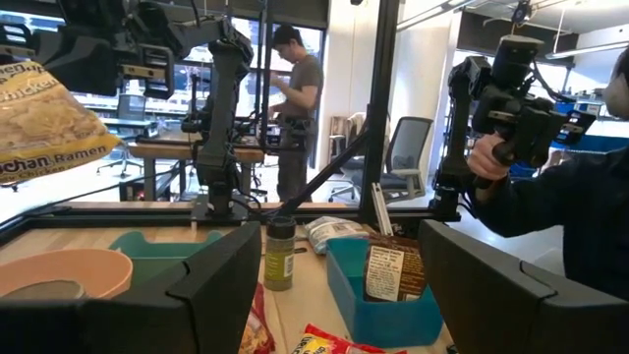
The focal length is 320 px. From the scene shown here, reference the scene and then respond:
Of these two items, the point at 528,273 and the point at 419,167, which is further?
the point at 419,167

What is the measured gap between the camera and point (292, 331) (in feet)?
1.295

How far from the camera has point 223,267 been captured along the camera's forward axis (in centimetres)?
7.2

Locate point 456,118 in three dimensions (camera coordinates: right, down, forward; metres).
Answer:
(0.333, -0.147, 0.755)

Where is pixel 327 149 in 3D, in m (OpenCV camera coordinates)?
(0.165, -0.450, 4.734)

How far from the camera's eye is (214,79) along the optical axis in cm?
70.2

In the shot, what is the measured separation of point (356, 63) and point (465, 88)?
13.247 feet

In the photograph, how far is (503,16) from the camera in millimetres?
4595

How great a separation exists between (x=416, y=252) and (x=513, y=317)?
33.9cm

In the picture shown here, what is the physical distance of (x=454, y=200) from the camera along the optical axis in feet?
2.855

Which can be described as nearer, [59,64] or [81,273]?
[59,64]

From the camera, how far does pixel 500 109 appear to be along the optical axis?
0.447m

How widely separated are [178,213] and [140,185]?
1.916 metres

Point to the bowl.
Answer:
(64,273)

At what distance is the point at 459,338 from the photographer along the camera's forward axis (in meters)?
0.084

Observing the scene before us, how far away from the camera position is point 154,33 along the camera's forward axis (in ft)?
1.465

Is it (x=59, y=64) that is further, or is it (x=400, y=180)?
(x=400, y=180)

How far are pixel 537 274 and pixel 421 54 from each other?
15.025ft
